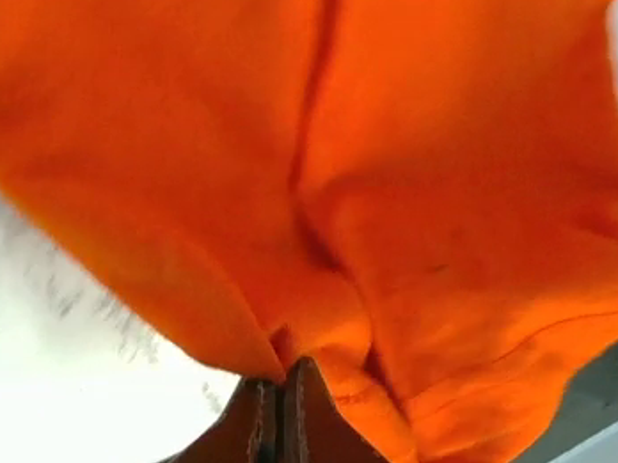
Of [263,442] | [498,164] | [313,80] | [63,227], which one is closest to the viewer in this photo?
[263,442]

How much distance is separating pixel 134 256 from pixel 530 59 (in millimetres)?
129

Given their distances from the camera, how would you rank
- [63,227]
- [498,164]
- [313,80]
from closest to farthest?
[63,227], [313,80], [498,164]

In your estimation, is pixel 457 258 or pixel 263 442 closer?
pixel 263 442

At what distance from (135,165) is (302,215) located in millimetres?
50

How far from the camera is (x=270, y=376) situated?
12.7 cm

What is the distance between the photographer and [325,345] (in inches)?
6.47

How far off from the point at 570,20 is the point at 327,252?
10.1cm

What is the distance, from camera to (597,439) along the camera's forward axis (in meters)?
0.428

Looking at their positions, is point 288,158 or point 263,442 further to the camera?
point 288,158

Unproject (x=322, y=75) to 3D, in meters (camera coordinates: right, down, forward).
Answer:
(0.003, -0.040, 0.183)

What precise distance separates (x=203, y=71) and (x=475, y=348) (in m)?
0.099

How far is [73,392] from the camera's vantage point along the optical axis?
0.196 metres

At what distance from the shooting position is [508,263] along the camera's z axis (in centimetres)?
19.0

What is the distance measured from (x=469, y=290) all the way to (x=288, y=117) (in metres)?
0.065

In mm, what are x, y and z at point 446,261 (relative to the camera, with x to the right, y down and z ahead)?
(37, 8, 190)

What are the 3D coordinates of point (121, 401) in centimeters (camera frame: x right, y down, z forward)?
(-5.7, 5.2, 20.8)

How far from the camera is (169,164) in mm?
168

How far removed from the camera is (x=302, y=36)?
0.174 meters

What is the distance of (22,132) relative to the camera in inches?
5.76

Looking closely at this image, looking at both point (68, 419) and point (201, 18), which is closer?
point (201, 18)

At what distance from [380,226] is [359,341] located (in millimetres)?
37

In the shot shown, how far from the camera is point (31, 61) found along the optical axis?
141 millimetres
